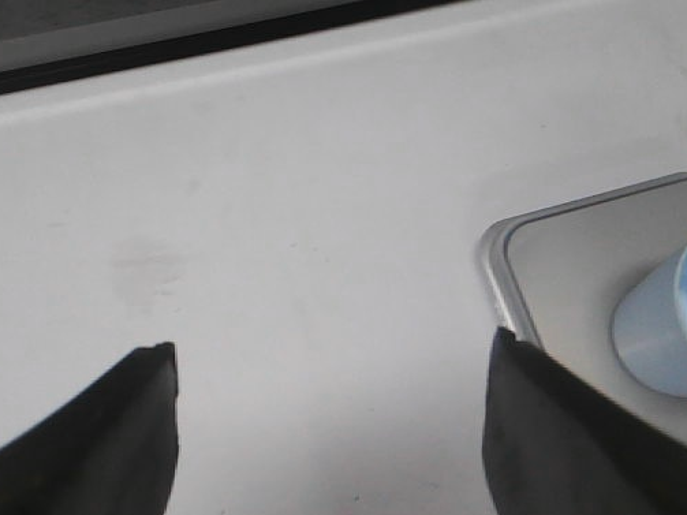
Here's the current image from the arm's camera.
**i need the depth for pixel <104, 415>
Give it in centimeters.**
Approximately 8.8 cm.

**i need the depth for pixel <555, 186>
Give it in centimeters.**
Approximately 40.3 cm.

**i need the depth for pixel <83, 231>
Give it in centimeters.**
Approximately 37.9 cm.

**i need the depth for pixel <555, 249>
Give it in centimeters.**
Approximately 35.3 cm.

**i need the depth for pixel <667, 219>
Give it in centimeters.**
Approximately 36.0 cm.

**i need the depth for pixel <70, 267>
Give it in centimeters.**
Approximately 37.3 cm.

